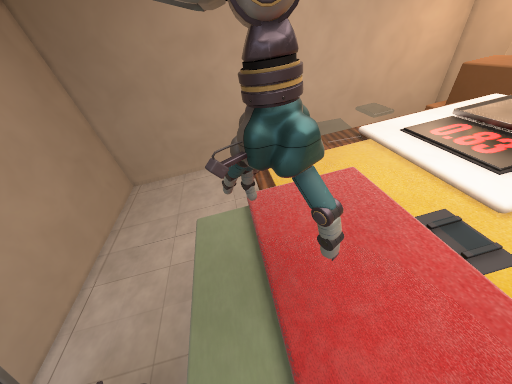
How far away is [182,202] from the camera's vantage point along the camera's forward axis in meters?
2.147

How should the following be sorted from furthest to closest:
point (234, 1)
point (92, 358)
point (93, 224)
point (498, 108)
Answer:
point (93, 224)
point (92, 358)
point (498, 108)
point (234, 1)

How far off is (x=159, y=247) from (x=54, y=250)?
2.213ft

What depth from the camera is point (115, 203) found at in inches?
84.55

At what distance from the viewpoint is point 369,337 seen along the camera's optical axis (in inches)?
16.39

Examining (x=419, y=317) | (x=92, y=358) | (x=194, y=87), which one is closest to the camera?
(x=419, y=317)

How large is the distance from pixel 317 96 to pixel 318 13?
75.5 cm

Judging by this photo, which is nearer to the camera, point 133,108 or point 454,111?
point 454,111

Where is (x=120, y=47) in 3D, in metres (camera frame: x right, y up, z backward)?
(-1.222, 1.303, -1.751)

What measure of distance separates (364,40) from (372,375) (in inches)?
110.09

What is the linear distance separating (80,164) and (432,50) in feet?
13.160

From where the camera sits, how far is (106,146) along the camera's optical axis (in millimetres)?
2224

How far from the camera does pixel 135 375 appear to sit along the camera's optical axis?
3.411 feet

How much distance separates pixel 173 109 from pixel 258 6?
7.444 feet

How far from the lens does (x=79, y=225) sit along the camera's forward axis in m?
1.635

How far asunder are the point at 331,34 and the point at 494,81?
139.3 cm

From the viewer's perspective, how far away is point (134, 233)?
1.890 meters

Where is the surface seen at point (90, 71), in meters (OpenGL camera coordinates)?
(-1.541, 1.122, -1.809)

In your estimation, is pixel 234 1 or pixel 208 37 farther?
pixel 208 37

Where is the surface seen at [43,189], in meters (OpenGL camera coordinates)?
(-1.551, 0.018, -1.418)

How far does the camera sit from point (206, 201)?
2091 mm

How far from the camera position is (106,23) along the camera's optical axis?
1.645m

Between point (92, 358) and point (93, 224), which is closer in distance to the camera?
point (92, 358)
